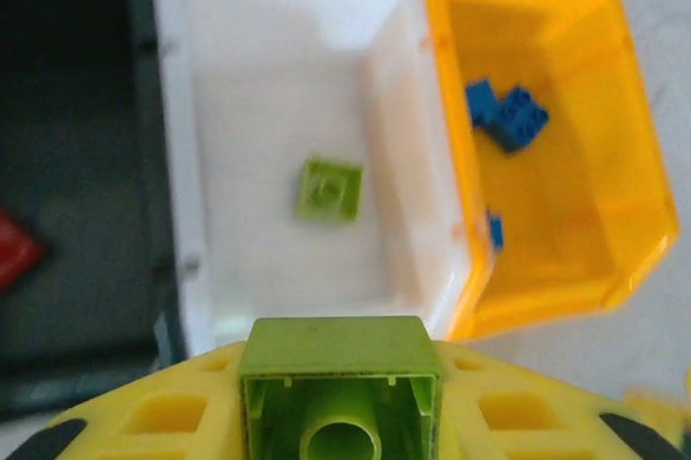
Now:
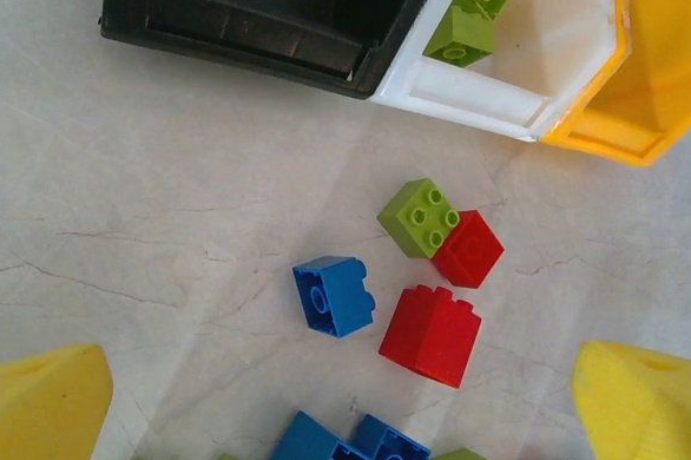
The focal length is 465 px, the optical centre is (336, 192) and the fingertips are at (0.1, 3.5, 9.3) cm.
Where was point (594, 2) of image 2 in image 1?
[437, 211]
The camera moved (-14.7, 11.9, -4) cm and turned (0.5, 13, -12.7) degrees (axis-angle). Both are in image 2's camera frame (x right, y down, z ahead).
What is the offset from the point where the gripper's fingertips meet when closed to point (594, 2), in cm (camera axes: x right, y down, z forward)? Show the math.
In image 1: (437, 211)
Lens distortion: small
Corrected for the turn = (437, 211) rotated by (-0.5, -13, 12.7) degrees = (324, 224)
Shift in x = 324 − 594 = -270 px
Pixels from centre = 324 − 336 = -12 px
Depth = (focal length × move right − pixels from centre × move ahead) ÷ shift = (465 × (-14.7) − (-12) × (-4)) ÷ (-270) = (-6835.5 − 48) ÷ (-270) = -6883.5 ÷ (-270) = 25.5 cm
Right of the camera ≈ 14.4 cm
Down from the camera ≈ -10.6 cm
Offset = (right, down, depth) − fingertips = (14.4, -10.6, 25.5) − (0.1, 3.5, 9.3) = (14.3, -14.1, 16.2) cm
If I closed now, would that point be between the fingertips? no
